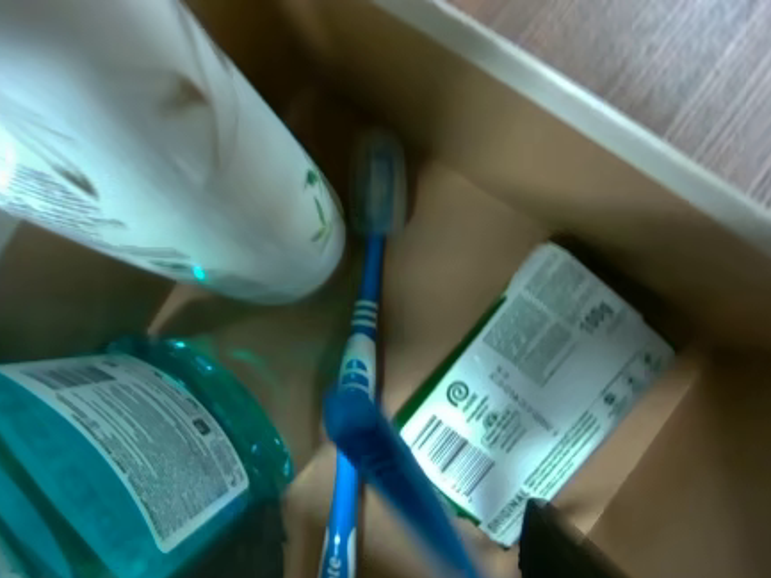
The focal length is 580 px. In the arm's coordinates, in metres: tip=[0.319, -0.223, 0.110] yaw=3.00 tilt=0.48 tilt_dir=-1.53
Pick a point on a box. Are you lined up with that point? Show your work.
Box: pixel (738, 489)
Where the gripper would land: (428, 432)
Error right in the image ≈ 0.083 m
Error up in the image ≈ -0.008 m
Image right, in the arm's axes = (cos(yaw), sin(yaw)) = (cos(3.00), sin(3.00)) = (-0.990, 0.141)
Image up, in the arm's axes = (-sin(yaw), cos(yaw)) = (-0.141, -0.990)
Move = error right * image right + error up * image up = 0.083 * (-0.990, 0.141) + (-0.008) * (-0.141, -0.990) = (-0.081, 0.020) m
New position = tip + move = (0.319, -0.223) + (-0.081, 0.020) = (0.238, -0.203) m
Distance to move = sqrt((-0.081)^2 + 0.020^2) = 0.083 m
Lined up (within 0.02 m)? 0.083 >= 0.02, so no
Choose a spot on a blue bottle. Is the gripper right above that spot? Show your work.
Blue bottle: pixel (57, 486)
Where the gripper would land: (428, 432)
Error right in the image ≈ -0.068 m
Error up in the image ≈ 0.000 m
Image right, in the arm's axes = (cos(yaw), sin(yaw)) = (cos(3.00), sin(3.00)) = (-0.990, 0.141)
Image up, in the arm's axes = (-sin(yaw), cos(yaw)) = (-0.141, -0.990)
Move = error right * image right + error up * image up = -0.068 * (-0.990, 0.141) + 0.000 * (-0.141, -0.990) = (0.067, -0.010) m
New position = tip + move = (0.319, -0.223) + (0.067, -0.010) = (0.386, -0.233) m
Distance to move = sqrt(0.067^2 + (-0.010)^2) = 0.068 m
Lined up (within 0.02 m)? 0.068 >= 0.02, so no
